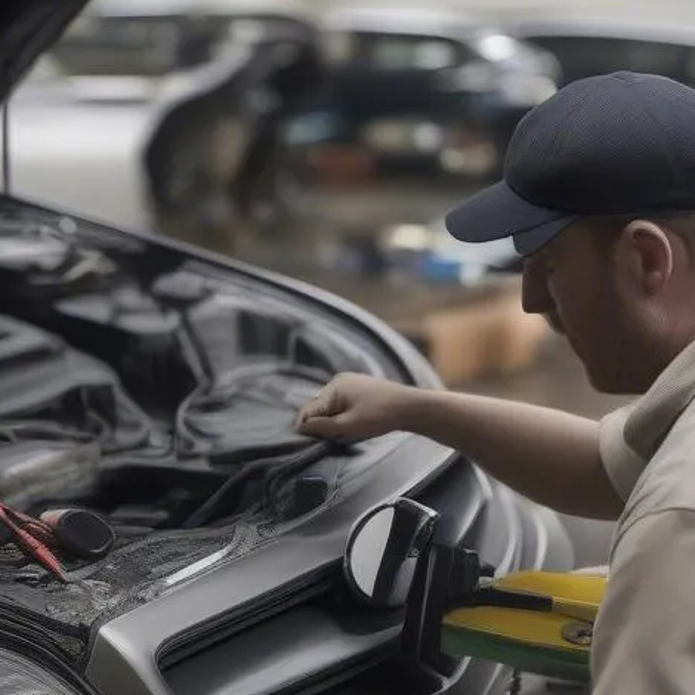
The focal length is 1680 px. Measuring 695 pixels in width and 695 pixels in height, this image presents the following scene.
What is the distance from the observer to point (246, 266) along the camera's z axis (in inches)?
108

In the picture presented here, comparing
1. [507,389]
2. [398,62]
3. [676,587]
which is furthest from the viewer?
[398,62]

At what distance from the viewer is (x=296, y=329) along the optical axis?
103 inches

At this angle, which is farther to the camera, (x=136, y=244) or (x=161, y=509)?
(x=136, y=244)

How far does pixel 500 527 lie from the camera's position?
2179 mm

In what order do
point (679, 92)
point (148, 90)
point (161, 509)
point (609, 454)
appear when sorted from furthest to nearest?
point (148, 90) → point (161, 509) → point (609, 454) → point (679, 92)

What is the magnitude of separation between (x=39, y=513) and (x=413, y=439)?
19.8 inches

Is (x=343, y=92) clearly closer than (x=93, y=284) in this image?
No

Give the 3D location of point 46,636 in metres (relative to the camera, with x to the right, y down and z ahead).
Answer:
(-0.28, 0.27, 1.56)

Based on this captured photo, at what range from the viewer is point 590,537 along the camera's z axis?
3.31 m

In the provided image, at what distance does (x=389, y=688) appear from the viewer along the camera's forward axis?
1.79m

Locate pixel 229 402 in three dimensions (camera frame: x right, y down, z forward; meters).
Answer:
(-0.16, 0.08, 2.35)

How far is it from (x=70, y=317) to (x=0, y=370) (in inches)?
10.9

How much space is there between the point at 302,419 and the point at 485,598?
429 millimetres

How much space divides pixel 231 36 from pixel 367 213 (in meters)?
1.27

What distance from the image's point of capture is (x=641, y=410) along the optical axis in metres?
1.35

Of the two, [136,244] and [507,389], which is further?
[507,389]

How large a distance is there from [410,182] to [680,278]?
32.3 feet

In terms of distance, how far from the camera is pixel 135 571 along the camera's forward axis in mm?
1759

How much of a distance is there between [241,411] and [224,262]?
566 millimetres

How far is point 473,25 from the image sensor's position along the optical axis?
10989mm

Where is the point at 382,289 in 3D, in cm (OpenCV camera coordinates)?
(13, -23, 666)

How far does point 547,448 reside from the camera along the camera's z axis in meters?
1.84
